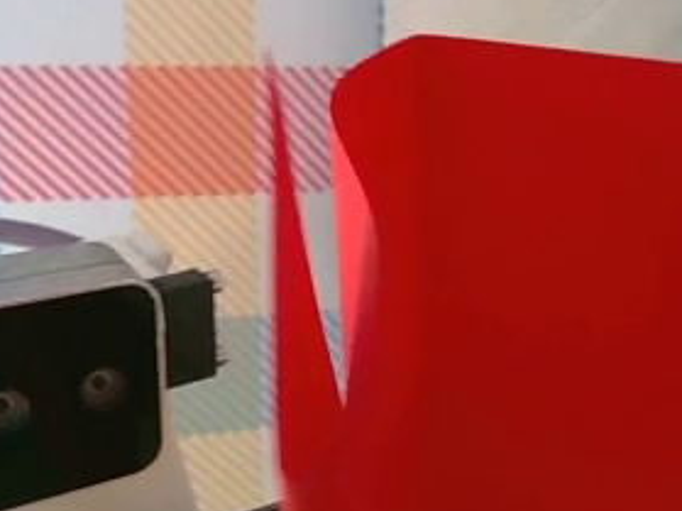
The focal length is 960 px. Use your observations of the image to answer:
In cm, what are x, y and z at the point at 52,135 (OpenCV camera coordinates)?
(-18.6, -7.7, 62.2)

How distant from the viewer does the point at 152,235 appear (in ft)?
2.123

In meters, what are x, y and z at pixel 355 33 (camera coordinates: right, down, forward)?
(0.010, -0.152, 0.663)

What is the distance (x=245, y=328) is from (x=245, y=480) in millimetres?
114

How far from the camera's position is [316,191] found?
670 mm

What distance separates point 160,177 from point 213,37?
98 millimetres

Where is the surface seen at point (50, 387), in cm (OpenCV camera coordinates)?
(-5.4, 2.5, 17.7)

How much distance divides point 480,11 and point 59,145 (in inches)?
11.59

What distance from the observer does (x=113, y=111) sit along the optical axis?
2.067ft

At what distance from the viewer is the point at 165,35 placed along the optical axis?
0.631 metres

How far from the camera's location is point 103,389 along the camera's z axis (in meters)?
0.183

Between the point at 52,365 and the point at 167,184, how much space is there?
1.574 feet

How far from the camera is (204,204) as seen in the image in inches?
25.74

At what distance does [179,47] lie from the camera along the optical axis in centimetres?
63.4

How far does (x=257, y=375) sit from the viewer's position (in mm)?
685

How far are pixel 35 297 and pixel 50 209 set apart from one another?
0.479 metres

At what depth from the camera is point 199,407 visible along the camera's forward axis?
677mm
